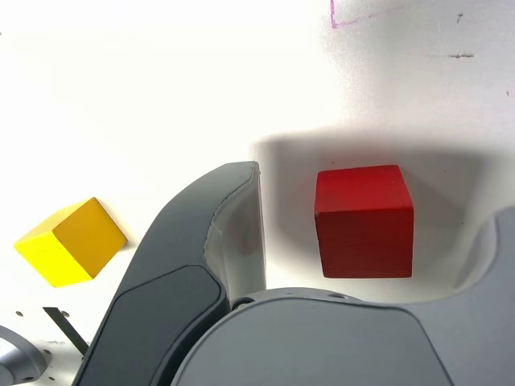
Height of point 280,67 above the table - 0 cm
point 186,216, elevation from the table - 9 cm
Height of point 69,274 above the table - 4 cm
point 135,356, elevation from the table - 13 cm
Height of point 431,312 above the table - 11 cm
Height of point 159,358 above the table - 13 cm
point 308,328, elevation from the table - 12 cm
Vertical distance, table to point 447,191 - 0 cm
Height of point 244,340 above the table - 12 cm
